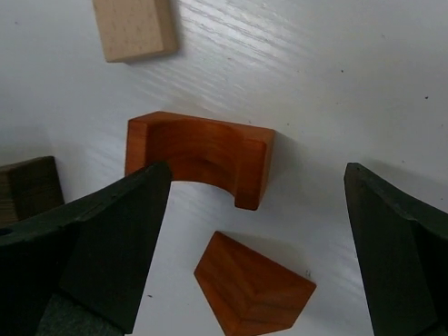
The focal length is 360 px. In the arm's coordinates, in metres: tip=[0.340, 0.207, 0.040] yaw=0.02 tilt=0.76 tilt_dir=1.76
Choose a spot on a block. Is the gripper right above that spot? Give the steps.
Block: at (256, 297)
Spot straight below the gripper: (255, 170)
Offset right in the picture ≈ 0.000 m
Offset up in the picture ≈ -0.056 m
Picture right, in the arm's axes = (cos(yaw), sin(yaw)) = (cos(0.02), sin(0.02)) = (1.000, 0.020)
Picture up, in the arm's axes = (-sin(yaw), cos(yaw)) = (-0.020, 1.000)
Move = offset right · picture right + offset up · picture up = 0.000 · (1.000, 0.020) + (-0.056) · (-0.020, 1.000) = (0.001, -0.056) m
New position = tip + move = (0.340, 0.207) + (0.001, -0.056) = (0.341, 0.151) m
Distance to move = √(0.001² + (-0.056)²) = 0.056 m
Lined up (within 0.02 m)? 0.056 ≥ 0.02, so no
